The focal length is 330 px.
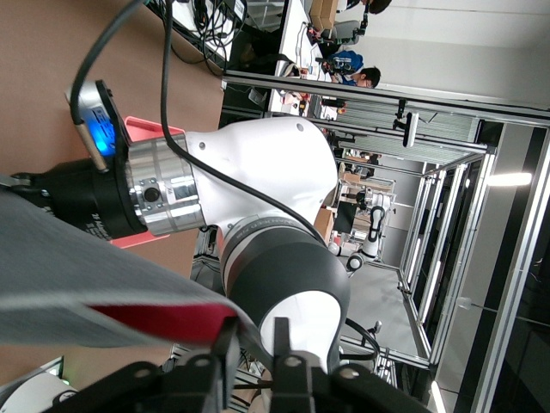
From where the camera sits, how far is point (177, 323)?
0.177 m

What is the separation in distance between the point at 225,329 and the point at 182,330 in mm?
46

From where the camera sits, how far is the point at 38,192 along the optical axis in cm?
31.2

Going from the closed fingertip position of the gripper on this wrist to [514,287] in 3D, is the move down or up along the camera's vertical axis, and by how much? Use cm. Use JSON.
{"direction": "down", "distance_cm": 20.3}

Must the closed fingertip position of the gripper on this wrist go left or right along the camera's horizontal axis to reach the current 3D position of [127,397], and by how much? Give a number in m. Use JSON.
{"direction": "left", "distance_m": 0.035}

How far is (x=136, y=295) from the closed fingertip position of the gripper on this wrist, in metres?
0.064

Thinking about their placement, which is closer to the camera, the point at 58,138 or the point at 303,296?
the point at 303,296

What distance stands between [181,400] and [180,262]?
51.86 inches

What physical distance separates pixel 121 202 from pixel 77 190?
0.137ft

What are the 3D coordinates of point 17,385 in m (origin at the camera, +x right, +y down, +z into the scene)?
(-0.589, 0.398, 0.751)

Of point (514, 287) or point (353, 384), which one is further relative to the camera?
point (514, 287)

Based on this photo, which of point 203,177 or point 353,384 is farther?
point 203,177

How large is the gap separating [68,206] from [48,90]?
505 mm

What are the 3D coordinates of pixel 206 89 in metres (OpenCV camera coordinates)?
(-0.266, -0.454, 1.246)

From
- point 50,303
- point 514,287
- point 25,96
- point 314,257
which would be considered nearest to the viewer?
point 50,303

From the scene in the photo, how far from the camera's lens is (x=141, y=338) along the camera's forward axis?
0.609 feet

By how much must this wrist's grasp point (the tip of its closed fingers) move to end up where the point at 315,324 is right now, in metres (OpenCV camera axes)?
(0.042, 0.033, 0.112)

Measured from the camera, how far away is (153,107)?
992 mm

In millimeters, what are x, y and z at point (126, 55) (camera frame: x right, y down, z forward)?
(-387, -397, 848)

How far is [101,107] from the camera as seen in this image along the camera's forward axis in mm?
315

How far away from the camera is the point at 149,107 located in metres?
0.971

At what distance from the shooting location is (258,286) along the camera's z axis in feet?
0.906

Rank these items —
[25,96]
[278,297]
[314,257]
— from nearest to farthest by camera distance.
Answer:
1. [278,297]
2. [314,257]
3. [25,96]

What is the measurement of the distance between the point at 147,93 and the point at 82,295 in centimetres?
90.7

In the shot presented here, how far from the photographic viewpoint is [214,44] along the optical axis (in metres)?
1.209

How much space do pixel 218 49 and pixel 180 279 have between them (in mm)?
1256

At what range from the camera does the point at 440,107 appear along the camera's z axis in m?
1.138
